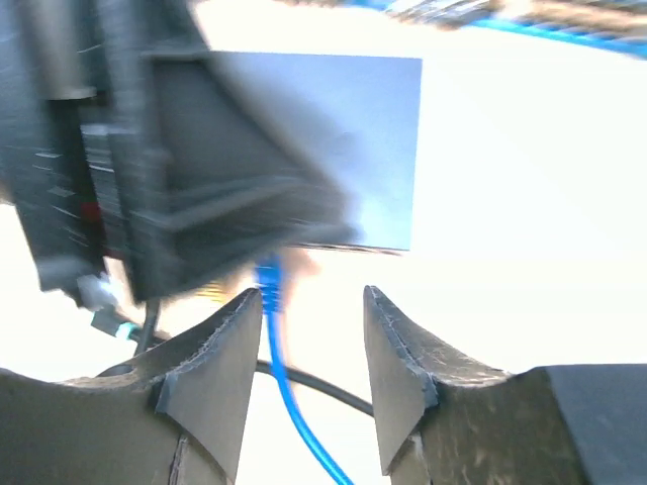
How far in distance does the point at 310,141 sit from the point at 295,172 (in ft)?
0.199

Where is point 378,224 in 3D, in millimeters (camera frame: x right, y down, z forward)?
(24, -10, 184)

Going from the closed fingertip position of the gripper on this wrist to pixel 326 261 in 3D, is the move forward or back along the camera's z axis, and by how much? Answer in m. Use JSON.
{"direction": "forward", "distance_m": 0.058}

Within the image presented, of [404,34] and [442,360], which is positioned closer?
[442,360]

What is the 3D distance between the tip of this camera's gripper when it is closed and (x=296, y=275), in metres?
0.059

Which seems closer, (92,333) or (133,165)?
(133,165)

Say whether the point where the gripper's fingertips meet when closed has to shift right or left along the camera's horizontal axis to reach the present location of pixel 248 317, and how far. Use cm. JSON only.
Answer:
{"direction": "left", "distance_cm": 1.8}

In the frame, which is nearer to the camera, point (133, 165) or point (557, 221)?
point (133, 165)

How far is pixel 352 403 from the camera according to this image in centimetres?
19.4

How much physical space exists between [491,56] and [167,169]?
7.70 inches

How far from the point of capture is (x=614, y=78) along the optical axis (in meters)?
0.211

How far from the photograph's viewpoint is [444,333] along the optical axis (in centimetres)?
19.6

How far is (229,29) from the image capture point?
9.24 inches

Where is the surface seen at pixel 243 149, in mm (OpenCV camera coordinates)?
(-24, -28, 117)

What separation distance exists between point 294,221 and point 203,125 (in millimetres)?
50

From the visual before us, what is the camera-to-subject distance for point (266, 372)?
0.649 feet

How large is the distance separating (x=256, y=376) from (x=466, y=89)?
7.42 inches

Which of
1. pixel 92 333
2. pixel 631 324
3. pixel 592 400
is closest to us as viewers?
pixel 592 400

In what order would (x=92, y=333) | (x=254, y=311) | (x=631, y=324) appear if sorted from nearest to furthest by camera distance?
(x=254, y=311) → (x=631, y=324) → (x=92, y=333)

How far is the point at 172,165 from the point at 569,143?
0.654 feet

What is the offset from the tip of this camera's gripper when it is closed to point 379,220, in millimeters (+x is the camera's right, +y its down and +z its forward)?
(30, -31, 35)

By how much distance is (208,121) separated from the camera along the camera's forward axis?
0.352 feet

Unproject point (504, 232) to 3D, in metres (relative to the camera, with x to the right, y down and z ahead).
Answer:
(0.091, -0.006, 0.202)

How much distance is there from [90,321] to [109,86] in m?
0.163

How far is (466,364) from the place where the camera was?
0.257ft

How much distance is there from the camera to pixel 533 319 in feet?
0.636

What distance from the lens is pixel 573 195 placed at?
0.664ft
